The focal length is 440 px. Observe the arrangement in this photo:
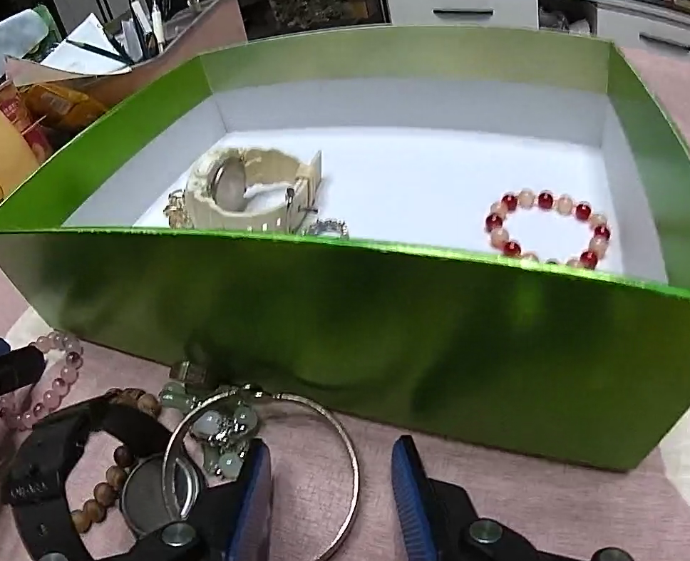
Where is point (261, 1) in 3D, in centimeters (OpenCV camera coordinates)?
(-69.5, -248.1, 325.2)

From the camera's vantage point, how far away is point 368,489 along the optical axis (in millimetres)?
119

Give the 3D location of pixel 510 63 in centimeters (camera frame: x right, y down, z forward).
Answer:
(9.3, -12.6, 21.5)

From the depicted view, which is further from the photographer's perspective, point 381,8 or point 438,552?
point 381,8

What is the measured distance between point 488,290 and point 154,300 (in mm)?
99

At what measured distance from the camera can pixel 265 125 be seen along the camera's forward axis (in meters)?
0.309

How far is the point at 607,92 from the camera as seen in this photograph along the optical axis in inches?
7.83

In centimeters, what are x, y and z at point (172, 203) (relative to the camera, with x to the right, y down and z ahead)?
(-9.4, -4.5, 22.8)

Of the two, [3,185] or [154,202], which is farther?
[3,185]

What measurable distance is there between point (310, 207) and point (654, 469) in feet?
0.614

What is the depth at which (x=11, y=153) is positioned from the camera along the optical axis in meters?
0.307

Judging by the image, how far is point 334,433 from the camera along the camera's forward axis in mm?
134

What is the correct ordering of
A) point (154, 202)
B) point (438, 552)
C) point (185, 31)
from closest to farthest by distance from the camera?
point (438, 552) → point (154, 202) → point (185, 31)

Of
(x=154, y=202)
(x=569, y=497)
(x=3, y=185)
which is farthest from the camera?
(x=3, y=185)

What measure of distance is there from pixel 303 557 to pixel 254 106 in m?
0.288

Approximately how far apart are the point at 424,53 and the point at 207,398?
0.715ft

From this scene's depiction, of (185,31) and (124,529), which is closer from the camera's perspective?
(124,529)

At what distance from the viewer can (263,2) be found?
326.8 centimetres

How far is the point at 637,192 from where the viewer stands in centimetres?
14.4

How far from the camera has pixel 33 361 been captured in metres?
0.171

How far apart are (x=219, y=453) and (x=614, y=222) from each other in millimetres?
194

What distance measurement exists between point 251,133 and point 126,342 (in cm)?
20.2

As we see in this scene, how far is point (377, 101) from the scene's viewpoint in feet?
0.875
